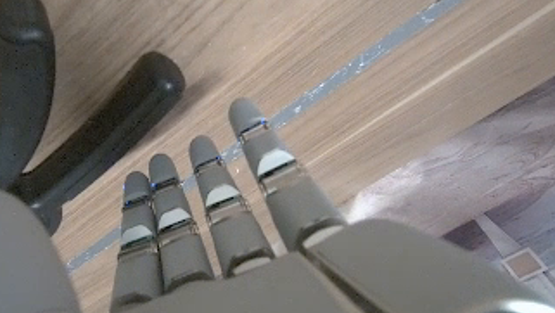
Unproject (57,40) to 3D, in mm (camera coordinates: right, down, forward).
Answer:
(-85, -43, 139)

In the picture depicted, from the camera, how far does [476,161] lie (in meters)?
0.530

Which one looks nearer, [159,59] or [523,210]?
[159,59]

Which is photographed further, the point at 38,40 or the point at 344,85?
the point at 344,85

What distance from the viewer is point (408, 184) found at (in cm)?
53.7

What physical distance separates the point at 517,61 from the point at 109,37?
38.7cm

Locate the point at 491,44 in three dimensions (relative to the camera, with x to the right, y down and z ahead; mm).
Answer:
(155, -77, 370)

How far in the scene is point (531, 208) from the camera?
0.518m

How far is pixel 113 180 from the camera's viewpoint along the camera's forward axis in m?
0.227

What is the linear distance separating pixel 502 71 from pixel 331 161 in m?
0.167

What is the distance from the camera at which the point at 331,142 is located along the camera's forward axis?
0.358 m

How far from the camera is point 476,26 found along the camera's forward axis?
329mm

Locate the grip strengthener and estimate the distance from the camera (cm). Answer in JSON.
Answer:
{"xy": [40, 109], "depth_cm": 13.0}

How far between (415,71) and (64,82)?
0.261 m

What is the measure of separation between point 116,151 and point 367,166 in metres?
0.329

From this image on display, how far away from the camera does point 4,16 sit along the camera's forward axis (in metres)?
0.108

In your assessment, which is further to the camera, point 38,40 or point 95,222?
point 95,222

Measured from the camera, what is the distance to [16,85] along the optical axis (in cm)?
11.9
